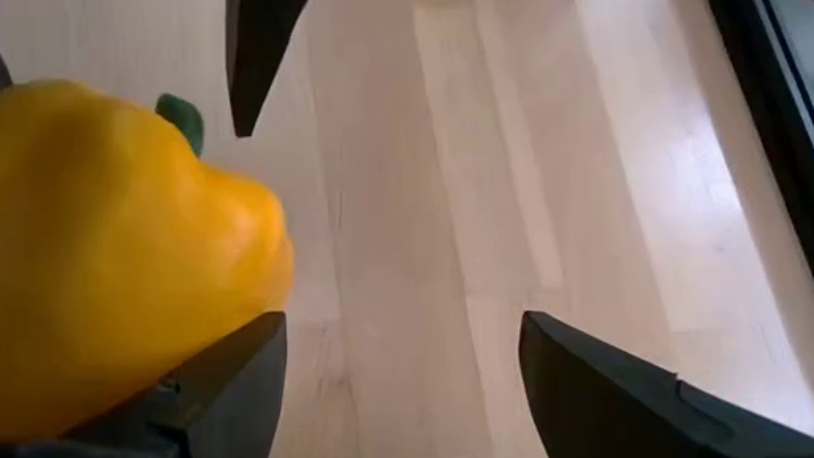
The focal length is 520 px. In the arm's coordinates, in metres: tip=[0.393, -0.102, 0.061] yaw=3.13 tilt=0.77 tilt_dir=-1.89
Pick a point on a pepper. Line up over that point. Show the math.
Pepper: pixel (60, 260)
Where the gripper would land: (332, 373)
Gap right in the picture ~ -0.063 m
Gap up in the picture ~ 0.004 m
Picture right, in the arm's axes = (cos(yaw), sin(yaw)) = (cos(3.13), sin(3.13)) = (-1.000, 0.012)
Picture up, in the arm's axes = (-sin(yaw), cos(yaw)) = (-0.012, -1.000)
Move = gap right * picture right + gap up * picture up = -0.063 * (-1.000, 0.012) + 0.004 * (-0.012, -1.000) = (0.063, -0.005) m
Goal = tip + move = (0.393, -0.102) + (0.063, -0.005) = (0.456, -0.107) m
Length of the move = sqrt(0.063**2 + (-0.005)**2) = 0.063 m
Already lined up (within 0.02 m)? 0.063 >= 0.02, so no
